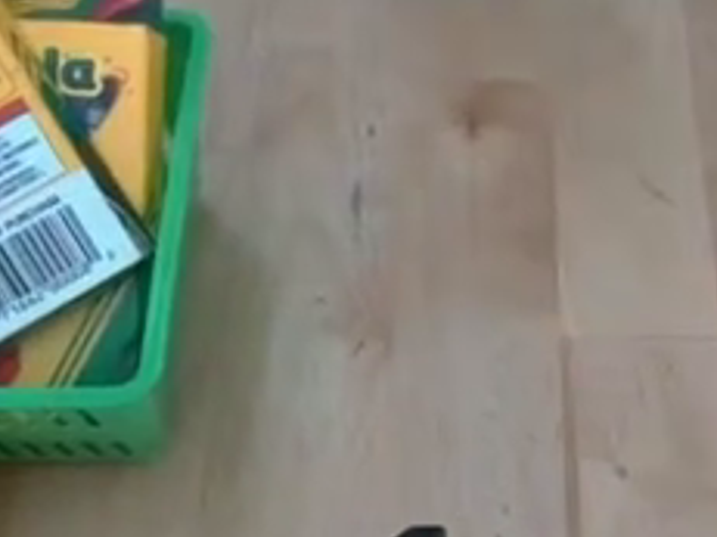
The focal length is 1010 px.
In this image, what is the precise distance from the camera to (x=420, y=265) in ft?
0.969

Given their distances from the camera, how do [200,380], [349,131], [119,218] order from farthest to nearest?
[349,131]
[200,380]
[119,218]

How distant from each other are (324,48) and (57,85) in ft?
0.376

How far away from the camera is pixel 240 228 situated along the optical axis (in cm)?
30.7

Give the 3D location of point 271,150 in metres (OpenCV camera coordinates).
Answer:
(-0.025, -0.035, 0.324)

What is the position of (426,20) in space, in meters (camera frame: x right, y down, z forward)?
(0.025, -0.083, 0.351)

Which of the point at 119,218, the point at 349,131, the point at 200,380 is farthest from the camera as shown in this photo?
the point at 349,131

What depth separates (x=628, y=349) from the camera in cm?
27.3

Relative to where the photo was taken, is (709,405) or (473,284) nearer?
(709,405)

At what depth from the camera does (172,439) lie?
270mm

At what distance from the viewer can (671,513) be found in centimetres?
24.5

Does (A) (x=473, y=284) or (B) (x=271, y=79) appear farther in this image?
(B) (x=271, y=79)

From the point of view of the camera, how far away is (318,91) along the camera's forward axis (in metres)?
0.336

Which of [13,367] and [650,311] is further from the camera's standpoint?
[650,311]

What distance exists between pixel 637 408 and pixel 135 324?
129 millimetres

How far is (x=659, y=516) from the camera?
24.5cm

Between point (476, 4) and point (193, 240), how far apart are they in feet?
0.424

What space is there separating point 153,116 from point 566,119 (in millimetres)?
133

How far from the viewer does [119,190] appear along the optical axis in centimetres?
24.6

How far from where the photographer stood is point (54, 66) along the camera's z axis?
0.253 m

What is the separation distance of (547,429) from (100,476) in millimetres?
115

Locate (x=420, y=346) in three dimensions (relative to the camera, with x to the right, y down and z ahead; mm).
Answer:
(18, 22, 280)

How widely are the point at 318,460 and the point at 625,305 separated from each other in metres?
0.097
